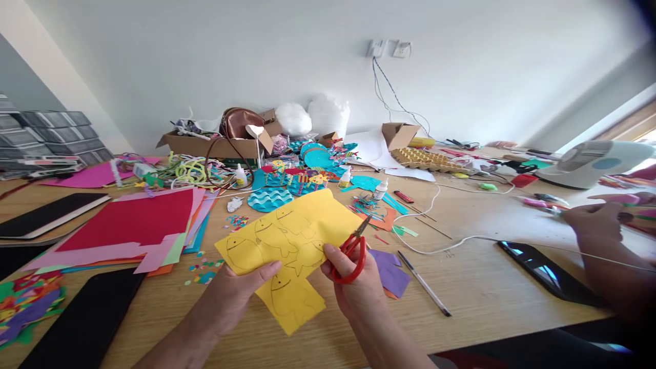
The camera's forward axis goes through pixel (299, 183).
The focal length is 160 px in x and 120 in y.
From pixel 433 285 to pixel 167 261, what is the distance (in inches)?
19.79

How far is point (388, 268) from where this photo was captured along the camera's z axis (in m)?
0.32

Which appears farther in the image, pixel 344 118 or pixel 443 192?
pixel 344 118

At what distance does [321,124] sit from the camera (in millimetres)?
992

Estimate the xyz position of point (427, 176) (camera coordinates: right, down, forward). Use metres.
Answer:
(0.603, -0.044, 0.754)

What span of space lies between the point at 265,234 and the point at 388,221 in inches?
15.26

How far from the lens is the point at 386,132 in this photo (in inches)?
41.06

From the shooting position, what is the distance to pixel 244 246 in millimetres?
203

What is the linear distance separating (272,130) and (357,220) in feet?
2.75

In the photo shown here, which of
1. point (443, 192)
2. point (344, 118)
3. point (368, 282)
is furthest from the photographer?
point (344, 118)

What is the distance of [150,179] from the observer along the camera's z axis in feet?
1.73

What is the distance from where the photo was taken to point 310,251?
212 mm

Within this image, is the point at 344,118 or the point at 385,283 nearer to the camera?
the point at 385,283

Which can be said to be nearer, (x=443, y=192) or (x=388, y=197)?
(x=388, y=197)

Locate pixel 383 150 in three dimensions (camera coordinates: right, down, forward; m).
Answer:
(0.514, -0.273, 0.977)

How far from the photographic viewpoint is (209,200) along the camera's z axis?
482 millimetres

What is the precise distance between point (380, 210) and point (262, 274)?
0.44m

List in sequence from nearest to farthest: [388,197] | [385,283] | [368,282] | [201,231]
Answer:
[368,282]
[385,283]
[201,231]
[388,197]

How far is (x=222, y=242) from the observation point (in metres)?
0.21

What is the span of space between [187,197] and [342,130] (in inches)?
37.47

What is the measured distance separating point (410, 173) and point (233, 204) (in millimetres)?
806

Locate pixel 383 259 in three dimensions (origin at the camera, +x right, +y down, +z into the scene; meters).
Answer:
(0.178, 0.213, 0.342)

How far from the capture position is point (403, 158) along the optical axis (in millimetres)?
895
